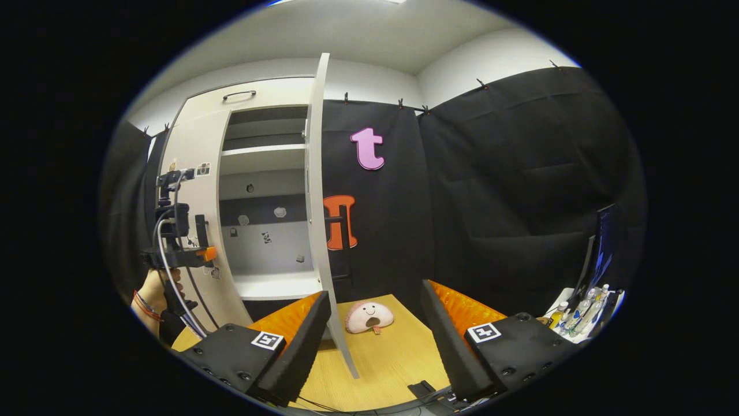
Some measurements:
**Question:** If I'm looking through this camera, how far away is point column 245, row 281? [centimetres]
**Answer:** That's 23.3 cm.

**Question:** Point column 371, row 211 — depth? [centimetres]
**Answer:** It's 44.7 cm away.

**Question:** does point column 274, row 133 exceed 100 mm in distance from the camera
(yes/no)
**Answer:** Yes.

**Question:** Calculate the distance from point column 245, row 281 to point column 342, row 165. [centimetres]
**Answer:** ~34.1 cm

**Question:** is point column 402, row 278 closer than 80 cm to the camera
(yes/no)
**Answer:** Yes.

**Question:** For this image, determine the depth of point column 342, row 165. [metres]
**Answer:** Point column 342, row 165 sits about 0.416 m away.

